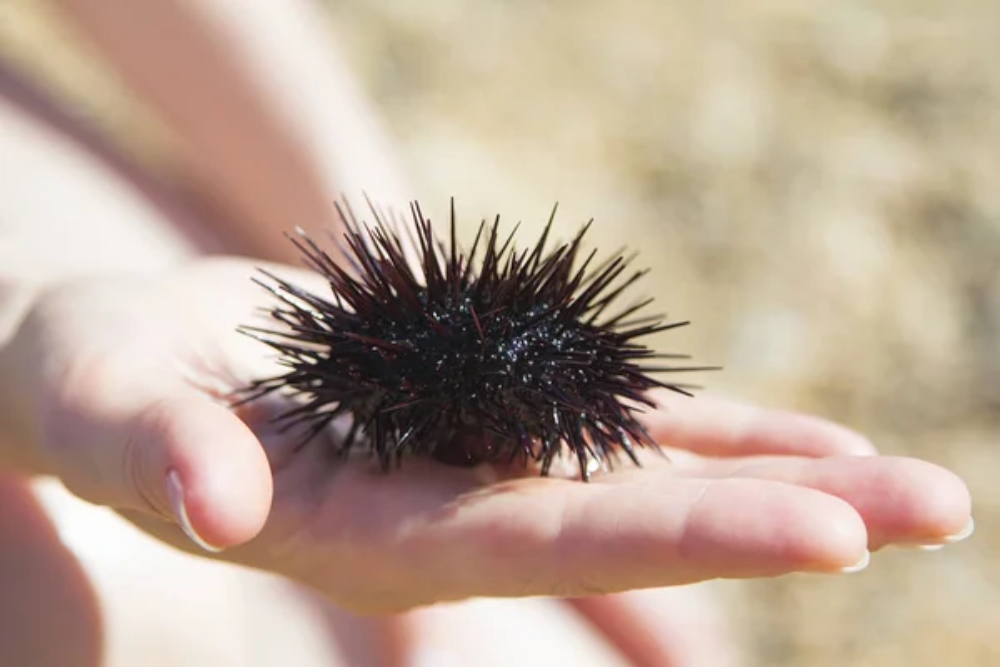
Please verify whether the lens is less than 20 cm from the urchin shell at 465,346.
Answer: No.
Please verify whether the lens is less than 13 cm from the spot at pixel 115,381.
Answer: No.
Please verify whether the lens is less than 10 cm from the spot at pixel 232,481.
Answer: No.
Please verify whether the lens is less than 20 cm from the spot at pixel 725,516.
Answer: No.
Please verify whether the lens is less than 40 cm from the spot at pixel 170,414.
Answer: Yes.
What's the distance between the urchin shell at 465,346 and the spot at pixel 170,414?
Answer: Roughly 0.062 m.
